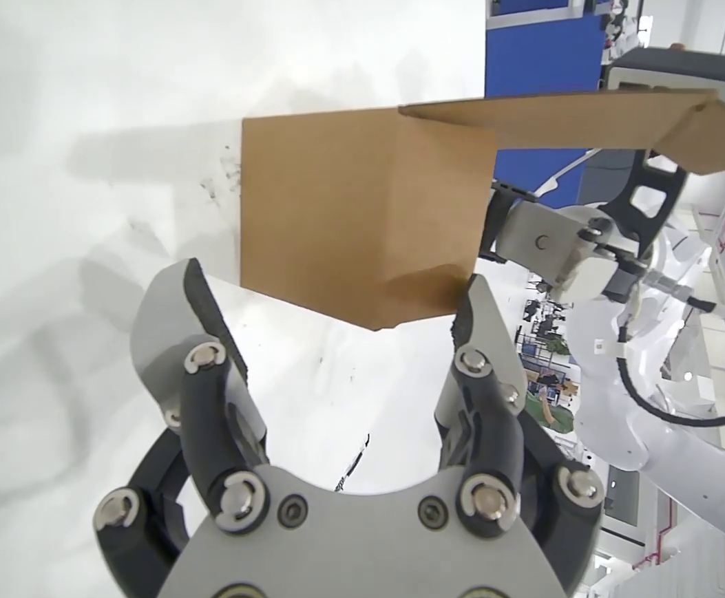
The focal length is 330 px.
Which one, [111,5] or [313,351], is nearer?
[111,5]

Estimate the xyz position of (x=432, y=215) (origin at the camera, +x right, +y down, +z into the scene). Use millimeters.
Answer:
(26, -31, 122)

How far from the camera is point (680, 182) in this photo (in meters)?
0.19

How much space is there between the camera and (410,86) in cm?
26.0

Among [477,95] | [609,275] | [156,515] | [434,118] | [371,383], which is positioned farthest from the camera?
[477,95]

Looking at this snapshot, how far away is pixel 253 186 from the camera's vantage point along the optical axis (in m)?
0.15

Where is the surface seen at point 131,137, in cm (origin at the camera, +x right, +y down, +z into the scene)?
(-8.3, -5.7, 11.1)

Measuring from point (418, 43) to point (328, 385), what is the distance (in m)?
0.29

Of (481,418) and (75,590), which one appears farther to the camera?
(75,590)

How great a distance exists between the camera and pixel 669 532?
182.32 inches

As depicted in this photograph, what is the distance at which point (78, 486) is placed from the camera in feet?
0.40

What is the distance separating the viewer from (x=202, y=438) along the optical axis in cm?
6.9

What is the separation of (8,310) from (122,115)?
0.07m

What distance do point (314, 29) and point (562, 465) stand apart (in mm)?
218

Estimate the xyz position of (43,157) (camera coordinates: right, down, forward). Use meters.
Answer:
(-0.097, -0.043, 0.092)

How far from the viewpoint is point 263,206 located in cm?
14.7

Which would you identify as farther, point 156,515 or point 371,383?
point 371,383

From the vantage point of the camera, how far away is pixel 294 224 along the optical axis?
0.453 ft

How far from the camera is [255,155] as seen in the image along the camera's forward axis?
144 millimetres

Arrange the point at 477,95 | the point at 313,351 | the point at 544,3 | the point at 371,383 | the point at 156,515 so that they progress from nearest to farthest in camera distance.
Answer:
the point at 156,515 → the point at 313,351 → the point at 371,383 → the point at 477,95 → the point at 544,3

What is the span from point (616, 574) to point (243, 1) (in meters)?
7.46

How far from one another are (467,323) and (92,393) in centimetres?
13.8

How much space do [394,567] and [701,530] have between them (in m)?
7.16
